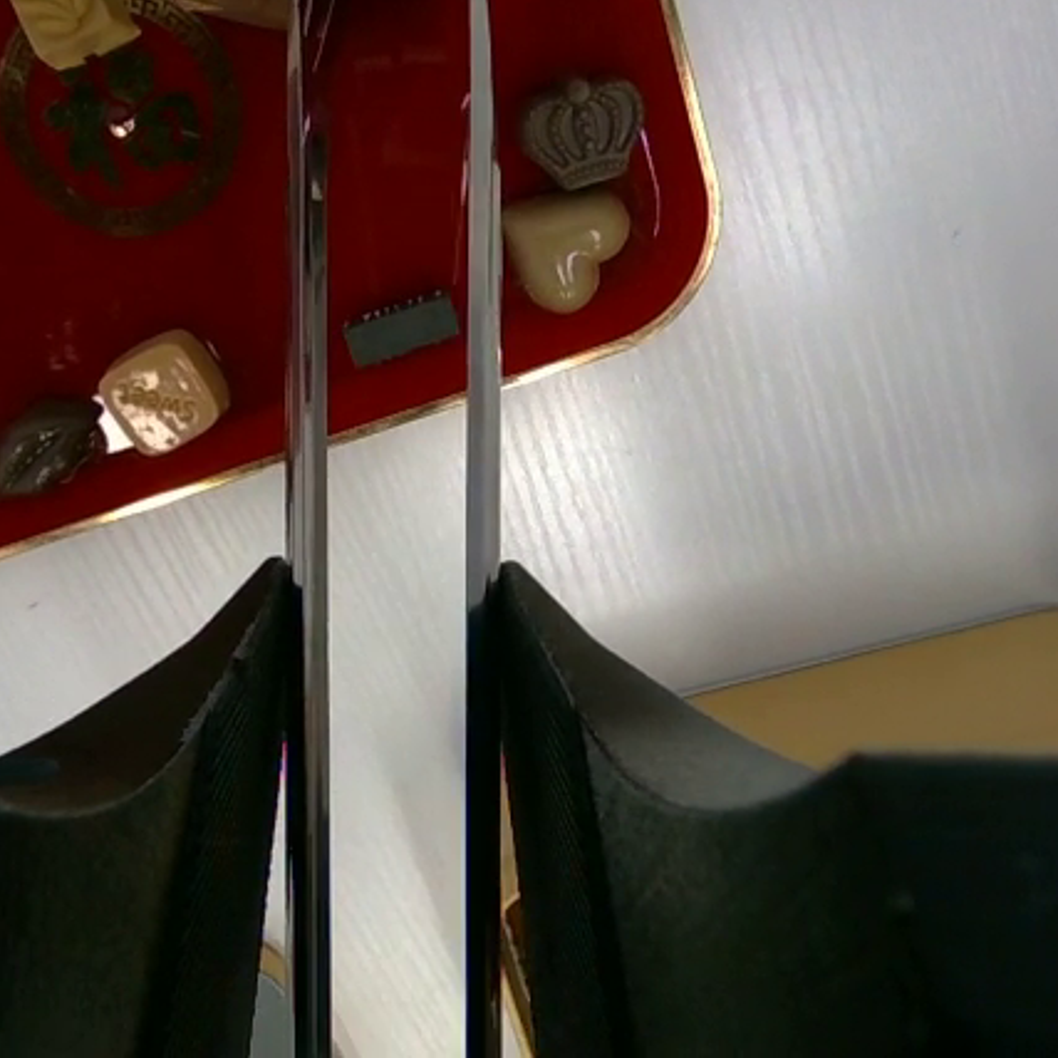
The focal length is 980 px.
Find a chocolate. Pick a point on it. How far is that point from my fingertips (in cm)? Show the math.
Where the fingertips would meet: pixel (391, 588), depth ≈ 14.9 cm
Chocolate: pixel (55, 437), depth ≈ 23.5 cm
Forward = object depth - fingertip depth = 23.5 - 14.9 = 8.6 cm
Right of the fingertips ≈ -8.3 cm
Down from the fingertips ≈ -2.6 cm
Straight-line distance = √(forward² + right² + down²) = √(8.6² + (-8.3)² + (-2.6)²) = 12.2 cm
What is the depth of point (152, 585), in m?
0.262
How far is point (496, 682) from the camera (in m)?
0.124
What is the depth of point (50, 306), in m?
0.235
